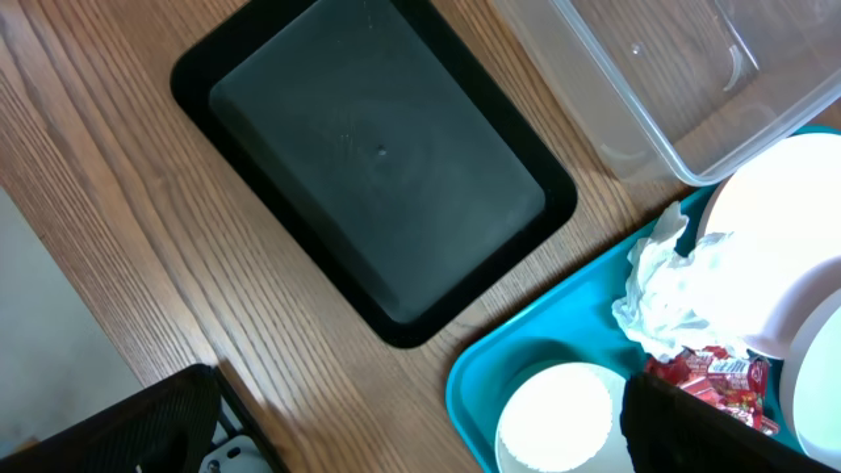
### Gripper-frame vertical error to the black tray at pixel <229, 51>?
2.2 inches up.

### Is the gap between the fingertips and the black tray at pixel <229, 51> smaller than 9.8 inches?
No.

